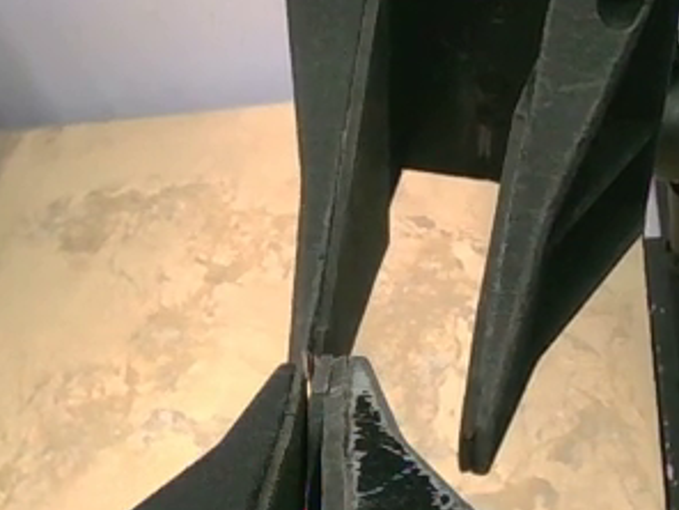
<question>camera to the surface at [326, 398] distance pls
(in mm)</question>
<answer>Somewhere near 130 millimeters.</answer>
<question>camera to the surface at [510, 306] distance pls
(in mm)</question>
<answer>Somewhere near 157 millimeters.</answer>
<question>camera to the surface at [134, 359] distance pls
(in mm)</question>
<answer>Somewhere near 634 millimeters.</answer>
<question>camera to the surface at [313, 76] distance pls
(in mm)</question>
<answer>Somewhere near 170 millimeters.</answer>
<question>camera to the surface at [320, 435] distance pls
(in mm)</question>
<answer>Somewhere near 123 millimeters.</answer>
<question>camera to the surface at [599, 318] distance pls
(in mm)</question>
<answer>Somewhere near 570 millimeters.</answer>
